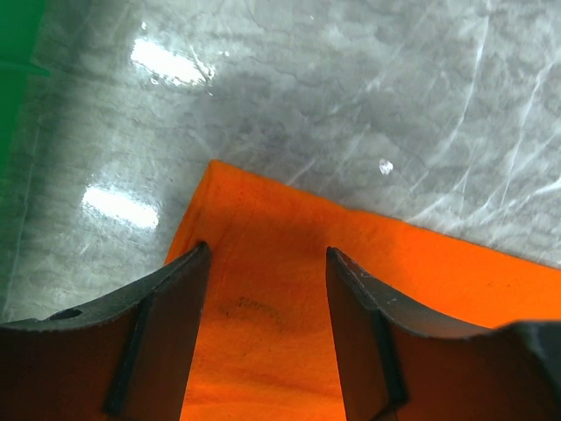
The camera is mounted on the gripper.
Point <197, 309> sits 0.134 meters from the camera.
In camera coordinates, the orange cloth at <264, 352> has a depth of 0.170 meters.
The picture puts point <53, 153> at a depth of 0.134 meters.
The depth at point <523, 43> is 0.150 meters.
